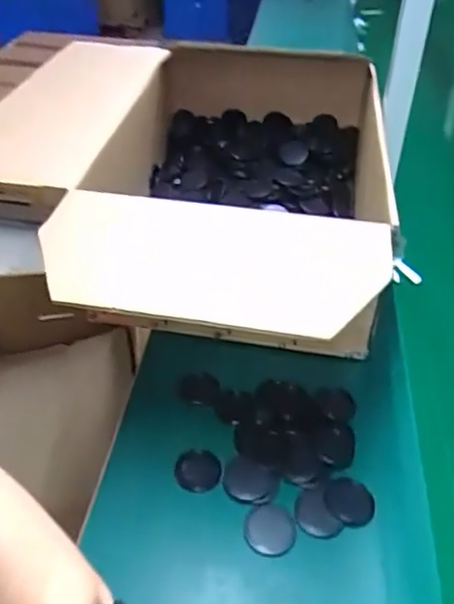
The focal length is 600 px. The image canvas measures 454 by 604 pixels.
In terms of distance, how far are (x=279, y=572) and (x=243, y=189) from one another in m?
0.659

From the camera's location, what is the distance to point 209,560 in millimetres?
619

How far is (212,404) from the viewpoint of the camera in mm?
741

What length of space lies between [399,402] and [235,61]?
28.02 inches

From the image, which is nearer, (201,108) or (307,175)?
(307,175)

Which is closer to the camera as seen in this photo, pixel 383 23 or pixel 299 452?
pixel 299 452

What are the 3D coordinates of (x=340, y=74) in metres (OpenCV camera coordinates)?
(0.218, -0.436, 1.121)

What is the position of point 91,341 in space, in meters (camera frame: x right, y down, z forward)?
(-0.352, 0.101, 1.560)

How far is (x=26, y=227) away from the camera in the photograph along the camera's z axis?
2.271 m

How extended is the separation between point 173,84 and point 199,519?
848 mm

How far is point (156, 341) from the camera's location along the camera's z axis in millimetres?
855

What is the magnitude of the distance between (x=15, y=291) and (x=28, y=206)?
0.837m

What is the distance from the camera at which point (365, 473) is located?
29.12 inches

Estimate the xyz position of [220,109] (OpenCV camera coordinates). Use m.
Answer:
(-0.014, -0.398, 1.211)

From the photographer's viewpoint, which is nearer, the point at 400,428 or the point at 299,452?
the point at 299,452

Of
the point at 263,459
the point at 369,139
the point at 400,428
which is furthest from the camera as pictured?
the point at 369,139

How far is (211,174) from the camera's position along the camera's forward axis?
3.521ft

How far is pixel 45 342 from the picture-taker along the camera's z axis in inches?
61.23

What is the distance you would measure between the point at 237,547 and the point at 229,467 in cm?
8.5

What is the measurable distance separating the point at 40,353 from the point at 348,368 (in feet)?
3.304

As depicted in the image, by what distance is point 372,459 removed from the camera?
759mm

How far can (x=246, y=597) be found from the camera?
58.2 centimetres

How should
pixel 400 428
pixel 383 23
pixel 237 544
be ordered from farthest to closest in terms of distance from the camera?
1. pixel 383 23
2. pixel 400 428
3. pixel 237 544
